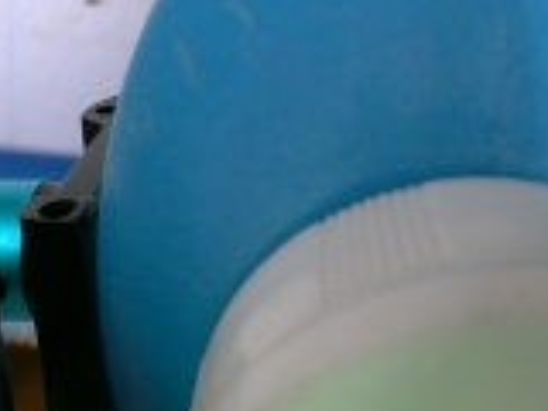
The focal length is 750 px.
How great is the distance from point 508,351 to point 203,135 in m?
0.042

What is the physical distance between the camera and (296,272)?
7.3 cm

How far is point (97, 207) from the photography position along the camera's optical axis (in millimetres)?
102

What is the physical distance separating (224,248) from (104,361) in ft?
0.096

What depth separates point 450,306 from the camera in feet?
0.200

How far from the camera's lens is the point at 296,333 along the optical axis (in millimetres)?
65

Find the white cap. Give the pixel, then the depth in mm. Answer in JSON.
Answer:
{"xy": [501, 409], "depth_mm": 56}

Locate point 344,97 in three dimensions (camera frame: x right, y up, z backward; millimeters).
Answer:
(8, 12, -79)

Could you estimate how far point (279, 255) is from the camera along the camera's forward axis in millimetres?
78

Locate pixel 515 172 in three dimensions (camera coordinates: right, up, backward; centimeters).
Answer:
(2.5, 0.4, -7.7)

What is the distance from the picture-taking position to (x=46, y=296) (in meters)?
0.100

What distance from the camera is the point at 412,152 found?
0.256 ft

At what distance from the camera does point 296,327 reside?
6.6 centimetres

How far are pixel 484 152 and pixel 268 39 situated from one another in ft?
0.087

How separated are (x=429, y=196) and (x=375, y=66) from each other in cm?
1.5
